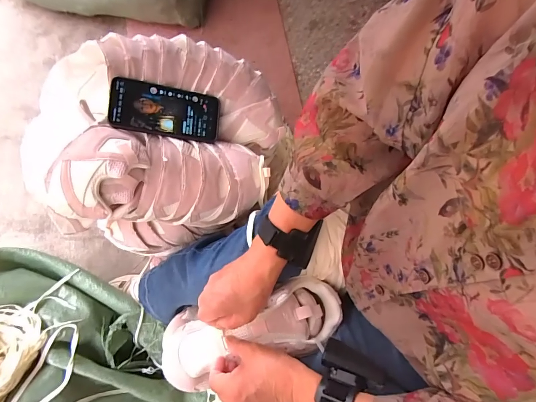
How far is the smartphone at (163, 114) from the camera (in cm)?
50.5
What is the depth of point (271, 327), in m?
0.407
